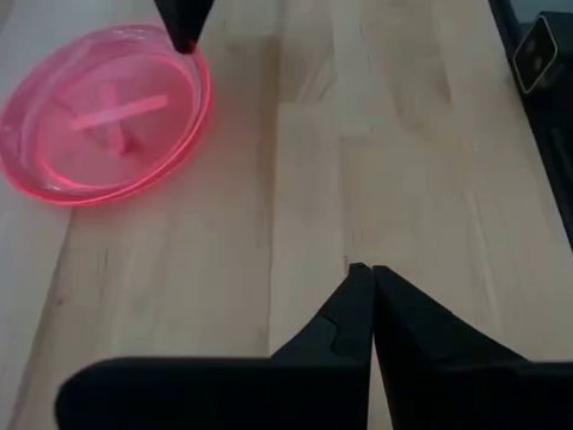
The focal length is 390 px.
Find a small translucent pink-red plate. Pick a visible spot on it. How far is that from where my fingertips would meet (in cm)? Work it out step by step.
Where the fingertips would meet: at (376, 286), depth ≈ 11.0 cm
Small translucent pink-red plate: at (105, 115), depth ≈ 29.6 cm
Forward = object depth − fingertip depth = 29.6 − 11.0 = 18.6 cm
Right of the fingertips ≈ -19.2 cm
Down from the fingertips ≈ -9.9 cm
Straight-line distance = √(forward² + right² + down²) = √(18.6² + (-19.2)² + (-9.9)²) = 28.5 cm
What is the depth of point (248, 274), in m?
0.248
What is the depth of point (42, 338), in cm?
22.4
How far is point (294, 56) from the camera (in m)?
0.335
